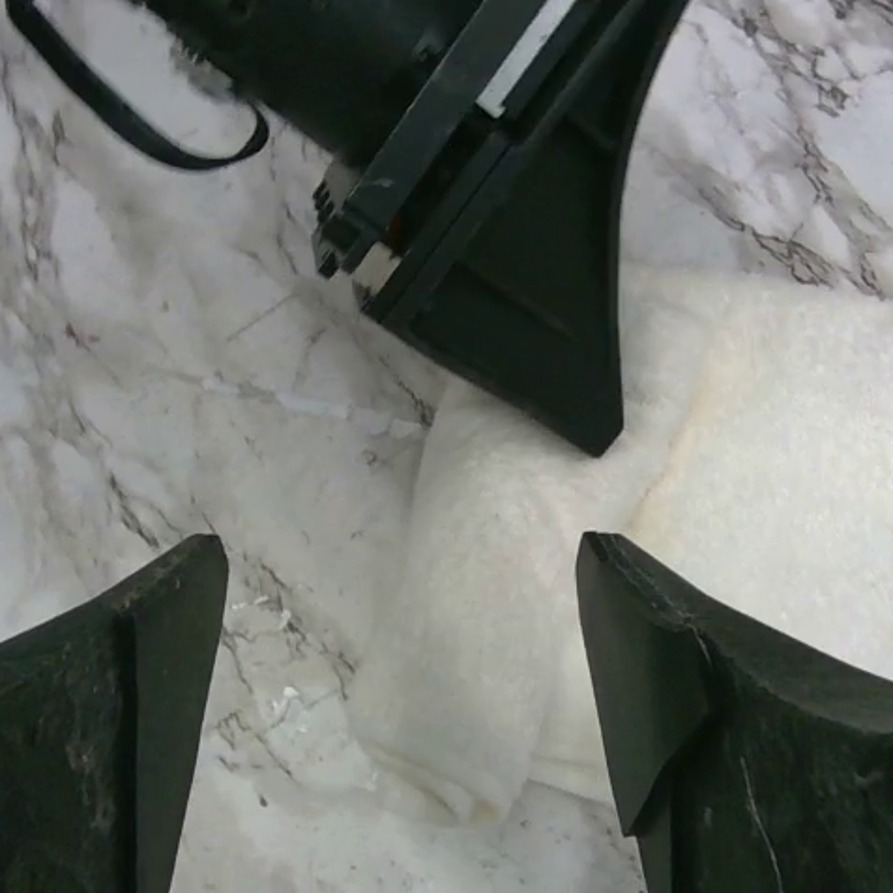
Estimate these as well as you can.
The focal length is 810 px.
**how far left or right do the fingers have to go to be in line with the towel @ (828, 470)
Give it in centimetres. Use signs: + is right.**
13.0

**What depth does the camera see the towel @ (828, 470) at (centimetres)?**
25.5

